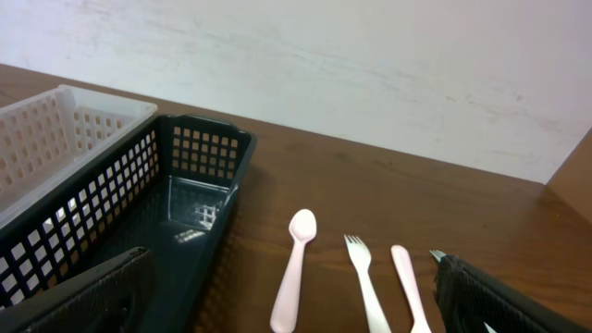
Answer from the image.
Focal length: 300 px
Which should be considered closer to the gripper's fingertips, the fork at pixel x=361, y=255 or the white basket at pixel x=62, y=125?
fork
Relative to the black tray at pixel x=149, y=198, is the utensil at pixel x=401, y=259 on the left or the right in the image?
right
With the white spoon at pixel x=302, y=223 as the reference, is the black tray at pixel x=149, y=198 to its left or right in the image?
left
Toward the white basket at pixel x=62, y=125 in the image: is the utensil at pixel x=401, y=259 moved up or down?
up
Vertical direction only, in the image: which way is the black tray at pixel x=149, y=198 from the white basket at pixel x=62, y=125, up or down?
down
